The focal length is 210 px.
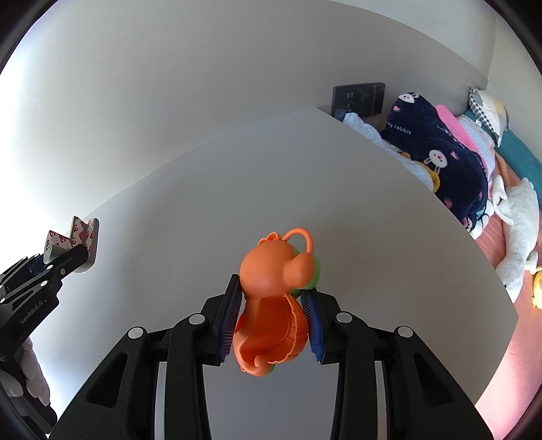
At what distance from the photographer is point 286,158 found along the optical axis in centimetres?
25.5

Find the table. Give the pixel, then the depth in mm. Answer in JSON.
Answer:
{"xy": [237, 190], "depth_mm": 231}

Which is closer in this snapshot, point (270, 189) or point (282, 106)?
point (270, 189)

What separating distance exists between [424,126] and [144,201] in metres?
0.531

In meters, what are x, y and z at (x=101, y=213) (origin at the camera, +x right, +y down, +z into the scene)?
(-0.254, -0.021, 0.236)

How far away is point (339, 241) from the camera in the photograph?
7.35 inches

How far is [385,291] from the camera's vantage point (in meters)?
0.156

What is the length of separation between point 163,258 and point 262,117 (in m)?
0.258

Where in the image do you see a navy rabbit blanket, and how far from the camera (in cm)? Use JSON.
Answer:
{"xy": [437, 159], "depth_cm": 29.6}

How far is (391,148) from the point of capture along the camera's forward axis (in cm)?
35.2

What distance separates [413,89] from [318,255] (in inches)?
25.01

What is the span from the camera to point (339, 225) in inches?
7.73

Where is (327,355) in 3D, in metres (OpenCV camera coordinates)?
(0.020, 0.046, 0.062)

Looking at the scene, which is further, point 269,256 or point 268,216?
point 268,216

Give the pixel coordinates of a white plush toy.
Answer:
(518, 230)

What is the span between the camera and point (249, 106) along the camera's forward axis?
0.279 meters

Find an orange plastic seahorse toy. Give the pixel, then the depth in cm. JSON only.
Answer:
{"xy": [271, 301], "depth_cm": 9.5}

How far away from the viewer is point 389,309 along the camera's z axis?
14.7cm

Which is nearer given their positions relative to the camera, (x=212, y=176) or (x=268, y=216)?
(x=268, y=216)

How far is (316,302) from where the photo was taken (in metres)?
0.089

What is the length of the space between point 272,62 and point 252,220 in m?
0.237

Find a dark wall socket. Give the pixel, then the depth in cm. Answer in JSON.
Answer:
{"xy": [359, 98], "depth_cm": 35.4}
